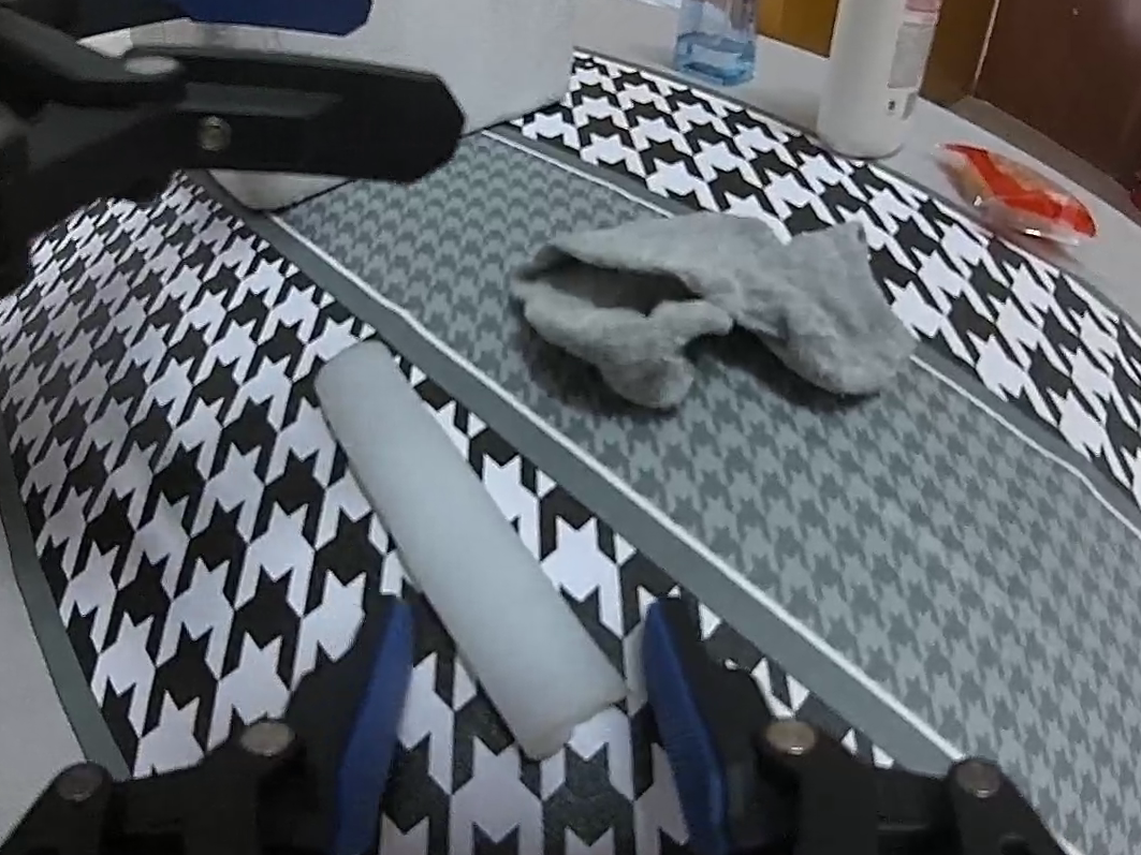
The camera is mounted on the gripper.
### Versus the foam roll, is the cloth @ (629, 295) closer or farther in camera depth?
Farther.

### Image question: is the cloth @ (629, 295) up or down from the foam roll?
Up.

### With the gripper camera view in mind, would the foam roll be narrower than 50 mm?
Yep.

